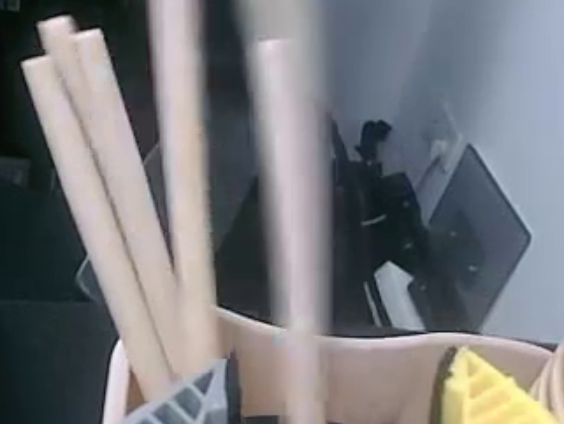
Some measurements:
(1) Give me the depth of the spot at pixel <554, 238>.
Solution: 83.6 cm.
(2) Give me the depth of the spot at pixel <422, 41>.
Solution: 117.8 cm.
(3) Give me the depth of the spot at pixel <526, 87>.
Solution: 92.4 cm.
